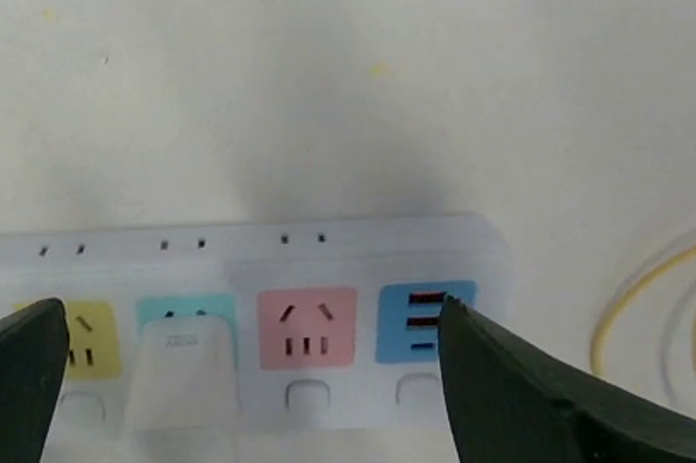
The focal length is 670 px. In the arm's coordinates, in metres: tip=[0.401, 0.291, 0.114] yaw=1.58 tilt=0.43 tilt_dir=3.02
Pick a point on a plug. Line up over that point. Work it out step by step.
Plug: at (182, 397)
Going straight down, the gripper lands at: (245, 162)
Gap right in the picture ≈ -0.020 m
Gap up in the picture ≈ -0.047 m
Picture right, in the arm's axes = (cos(yaw), sin(yaw)) = (cos(1.58), sin(1.58)) = (-0.009, 1.000)
Picture up, in the arm's axes = (-sin(yaw), cos(yaw)) = (-1.000, -0.009)
Move = gap right · picture right + gap up · picture up = -0.020 · (-0.009, 1.000) + (-0.047) · (-1.000, -0.009) = (0.047, -0.020) m
New position = tip + move = (0.401, 0.291) + (0.047, -0.020) = (0.448, 0.271) m
Distance to move = √(0.047² + (-0.020)²) = 0.051 m
Already lined up (within 0.02 m)? 0.051 ≥ 0.02, so no
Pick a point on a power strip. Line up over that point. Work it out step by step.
Power strip: at (330, 304)
Going straight down, the gripper lands at: (245, 162)
Gap right in the picture ≈ 0.028 m
Gap up in the picture ≈ -0.041 m
Picture right, in the arm's axes = (cos(yaw), sin(yaw)) = (cos(1.58), sin(1.58)) = (-0.009, 1.000)
Picture up, in the arm's axes = (-sin(yaw), cos(yaw)) = (-1.000, -0.009)
Move = gap right · picture right + gap up · picture up = 0.028 · (-0.009, 1.000) + (-0.041) · (-1.000, -0.009) = (0.041, 0.028) m
New position = tip + move = (0.401, 0.291) + (0.041, 0.028) = (0.442, 0.319) m
Distance to move = √(0.041² + 0.028²) = 0.050 m
Already lined up (within 0.02 m)? 0.050 ≥ 0.02, so no
